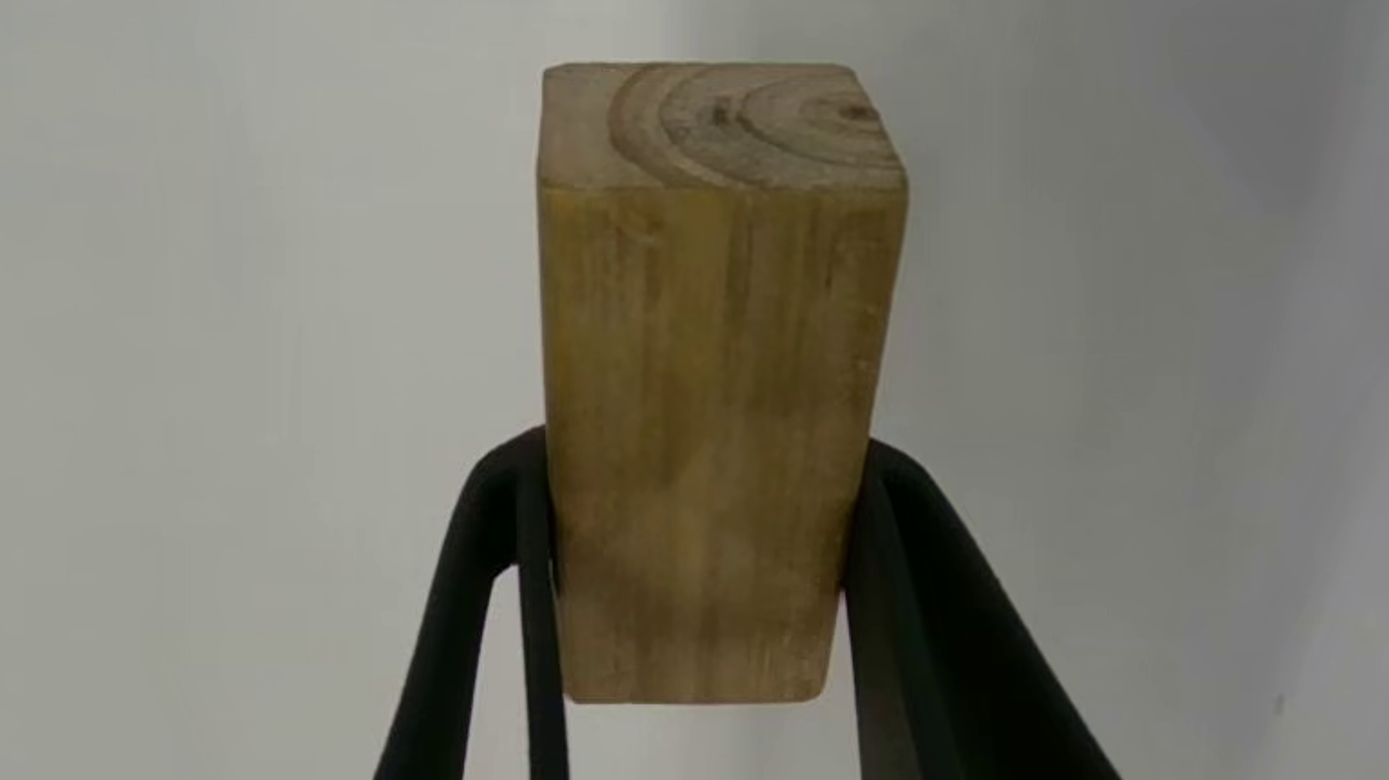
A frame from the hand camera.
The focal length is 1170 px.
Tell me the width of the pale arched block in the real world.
~0.03 meters

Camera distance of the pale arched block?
~0.10 meters

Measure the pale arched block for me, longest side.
~0.06 meters

